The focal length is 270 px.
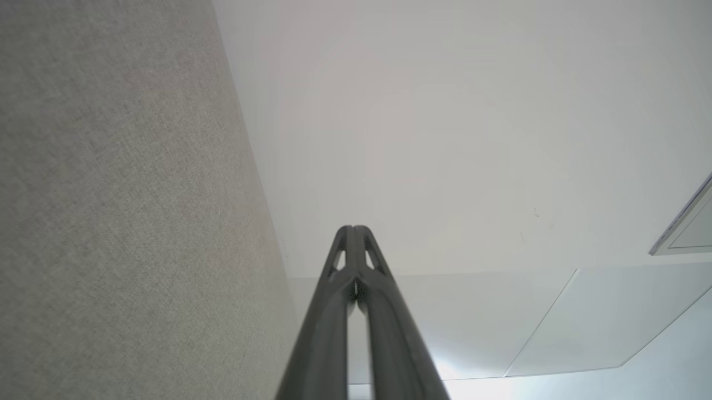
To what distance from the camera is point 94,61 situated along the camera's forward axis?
0.14m

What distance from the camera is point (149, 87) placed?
182mm

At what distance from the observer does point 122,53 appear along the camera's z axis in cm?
16.2

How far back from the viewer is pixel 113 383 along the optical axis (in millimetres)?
153

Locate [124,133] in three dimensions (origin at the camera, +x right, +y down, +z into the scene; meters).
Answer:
(-0.139, -0.034, 0.162)

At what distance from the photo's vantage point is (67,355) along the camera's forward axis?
129mm

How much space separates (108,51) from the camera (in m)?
0.15

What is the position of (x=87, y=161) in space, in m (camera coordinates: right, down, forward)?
(-0.142, -0.015, 0.141)

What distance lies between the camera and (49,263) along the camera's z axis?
124 millimetres

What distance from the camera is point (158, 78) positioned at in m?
0.19

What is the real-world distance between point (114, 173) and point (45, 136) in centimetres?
3.9

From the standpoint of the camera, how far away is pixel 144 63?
7.04 inches

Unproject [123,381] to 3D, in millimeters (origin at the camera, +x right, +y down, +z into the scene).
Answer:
(-142, 120, 160)

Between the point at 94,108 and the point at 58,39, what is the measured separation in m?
0.04
